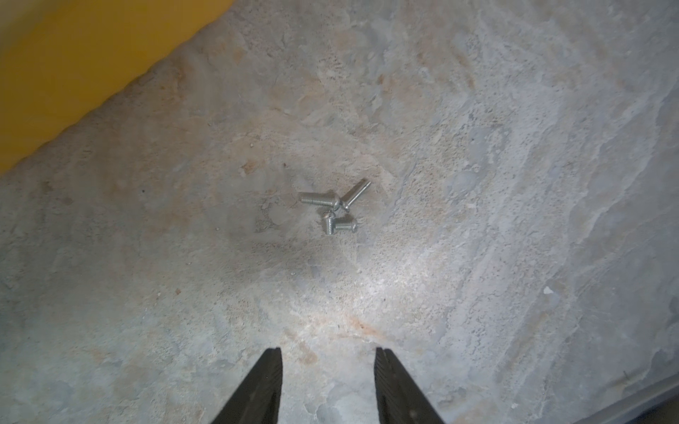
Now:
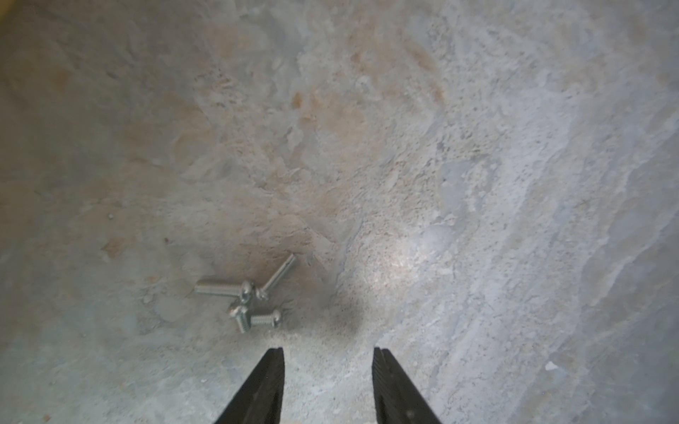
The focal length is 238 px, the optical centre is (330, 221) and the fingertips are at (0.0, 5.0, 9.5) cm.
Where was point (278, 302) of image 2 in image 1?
[354, 216]
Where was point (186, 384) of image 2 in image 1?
[280, 275]
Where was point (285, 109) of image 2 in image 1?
[372, 84]
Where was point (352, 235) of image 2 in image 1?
[408, 173]
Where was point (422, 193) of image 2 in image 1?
[457, 147]
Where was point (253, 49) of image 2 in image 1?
[357, 46]
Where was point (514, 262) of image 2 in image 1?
[520, 204]
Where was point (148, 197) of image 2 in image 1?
[277, 134]
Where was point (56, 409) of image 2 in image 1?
[186, 285]
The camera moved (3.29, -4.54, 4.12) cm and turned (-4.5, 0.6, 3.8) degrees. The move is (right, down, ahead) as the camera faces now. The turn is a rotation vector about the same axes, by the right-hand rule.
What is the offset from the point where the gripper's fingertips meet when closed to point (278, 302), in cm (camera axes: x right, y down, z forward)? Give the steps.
Same point in image 1: (354, 216)
Lens distortion: small
Corrected for the turn = (354, 216) rotated by (4.5, -0.6, -3.8) degrees = (351, 196)
Disparity in y = 196 − 302 = -106 px
Pixels from centre = 196 − 221 = -25 px
Depth = (focal length × move down − pixels from centre × move ahead) ÷ disparity = (238 × (-4.54) − (-25) × 4.12) ÷ (-106) = (-1080.52 − (-103)) ÷ (-106) = -977.52 ÷ (-106) = 9.2 cm
Right of the camera ≈ -2.0 cm
Down from the camera ≈ 2.9 cm
Offset = (right, down, depth) − fingertips = (-2.0, 2.9, 9.2) − (0.0, 5.0, 9.5) = (-2.0, -2.1, -0.3) cm
Between the fingers? no
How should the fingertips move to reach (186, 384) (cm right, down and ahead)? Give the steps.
Same point in image 1: (280, 275)
Lens distortion: small
Corrected for the turn = (280, 275) rotated by (4.5, -0.6, -3.8) degrees = (281, 259)
Disparity in y = 259 − 384 = -125 px
Pixels from centre = 259 − 221 = 38 px
Depth = (focal length × move down − pixels from centre × move ahead) ÷ disparity = (238 × (-4.54) − 38 × 4.12) ÷ (-125) = (-1080.52 − 156.56) ÷ (-125) = -1237.08 ÷ (-125) = 9.9 cm
Right of the camera ≈ -6.0 cm
Down from the camera ≈ 6.4 cm
Offset = (right, down, depth) − fingertips = (-6.0, 6.4, 9.9) − (0.0, 5.0, 9.5) = (-6.0, 1.4, 0.4) cm
Between the fingers? no
